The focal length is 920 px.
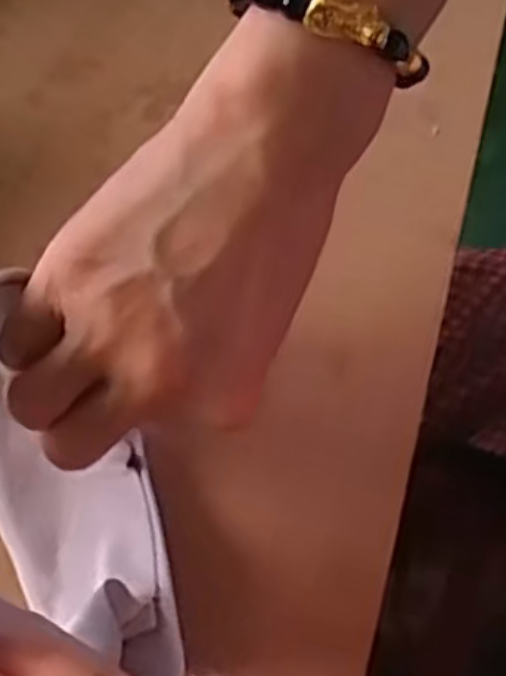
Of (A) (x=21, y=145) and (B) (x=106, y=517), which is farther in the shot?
(A) (x=21, y=145)

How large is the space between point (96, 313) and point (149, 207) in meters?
0.032

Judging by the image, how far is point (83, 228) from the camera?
9.75 inches

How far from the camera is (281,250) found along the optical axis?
0.825 ft

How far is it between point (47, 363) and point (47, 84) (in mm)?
181

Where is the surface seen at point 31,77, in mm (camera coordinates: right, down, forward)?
(-97, -114, 385)

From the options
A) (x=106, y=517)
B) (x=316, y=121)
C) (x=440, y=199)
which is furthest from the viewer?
(x=440, y=199)

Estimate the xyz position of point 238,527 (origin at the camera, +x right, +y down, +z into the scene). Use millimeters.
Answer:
(-6, 62, 315)

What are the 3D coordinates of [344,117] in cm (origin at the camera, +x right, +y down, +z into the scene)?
(2.5, -6.1, 24.8)

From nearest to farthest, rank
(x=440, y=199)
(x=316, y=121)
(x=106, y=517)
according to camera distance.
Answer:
(x=316, y=121)
(x=106, y=517)
(x=440, y=199)

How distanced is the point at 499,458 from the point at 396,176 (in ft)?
0.477

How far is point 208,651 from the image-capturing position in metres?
0.303

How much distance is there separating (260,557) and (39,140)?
0.188 metres

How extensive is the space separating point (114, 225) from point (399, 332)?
141 millimetres

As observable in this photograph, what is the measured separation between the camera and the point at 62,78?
38.6 cm

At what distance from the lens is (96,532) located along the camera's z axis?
311mm

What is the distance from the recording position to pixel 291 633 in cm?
30.6

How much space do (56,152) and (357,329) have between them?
142mm

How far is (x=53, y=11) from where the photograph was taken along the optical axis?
0.397m

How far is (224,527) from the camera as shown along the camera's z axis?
314mm

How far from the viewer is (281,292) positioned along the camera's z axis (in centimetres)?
25.4

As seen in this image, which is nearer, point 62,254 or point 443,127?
point 62,254
